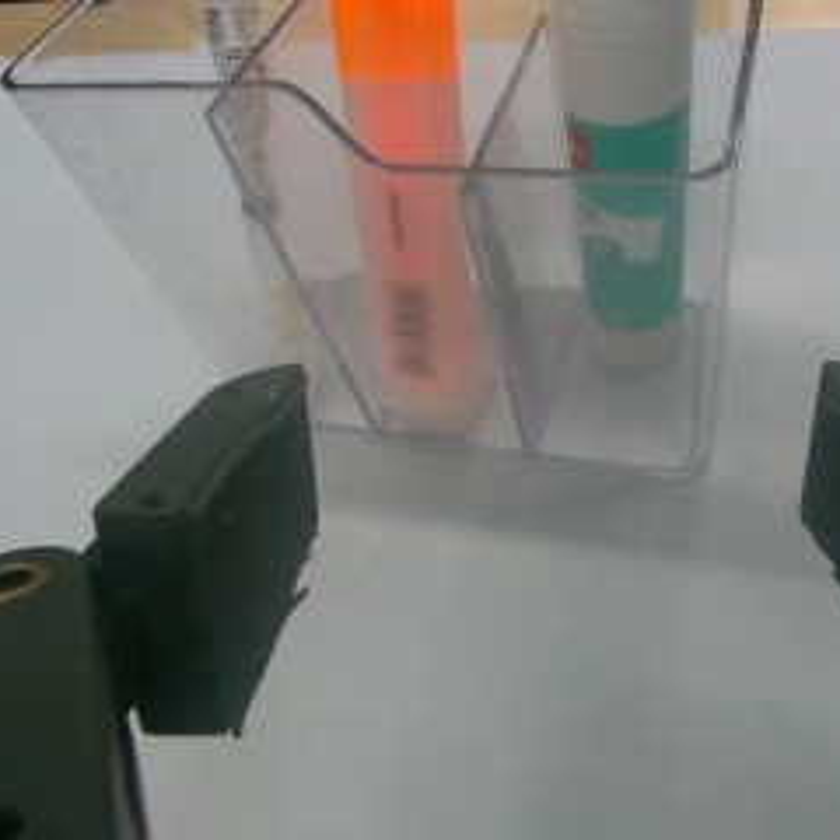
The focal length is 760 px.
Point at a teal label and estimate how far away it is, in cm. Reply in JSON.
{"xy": [628, 211], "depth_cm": 11.6}
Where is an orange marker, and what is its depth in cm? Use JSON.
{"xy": [397, 33], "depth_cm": 14.3}
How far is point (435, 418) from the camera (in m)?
0.188
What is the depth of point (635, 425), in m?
0.170
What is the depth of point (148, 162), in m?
0.137
